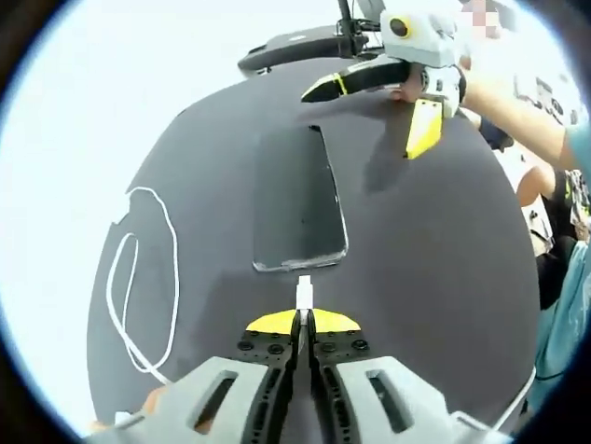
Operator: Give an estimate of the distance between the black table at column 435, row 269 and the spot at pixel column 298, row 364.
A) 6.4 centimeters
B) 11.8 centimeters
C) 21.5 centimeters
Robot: B
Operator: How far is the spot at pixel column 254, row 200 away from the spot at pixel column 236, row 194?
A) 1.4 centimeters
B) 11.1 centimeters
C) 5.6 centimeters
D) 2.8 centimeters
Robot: D
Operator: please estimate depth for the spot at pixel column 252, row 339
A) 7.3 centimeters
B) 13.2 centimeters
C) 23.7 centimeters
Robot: A
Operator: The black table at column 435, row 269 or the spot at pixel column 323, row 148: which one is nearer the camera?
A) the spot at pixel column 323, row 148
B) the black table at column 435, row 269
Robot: B
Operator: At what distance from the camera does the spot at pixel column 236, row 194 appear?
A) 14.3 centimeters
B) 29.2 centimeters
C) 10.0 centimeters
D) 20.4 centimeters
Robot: D
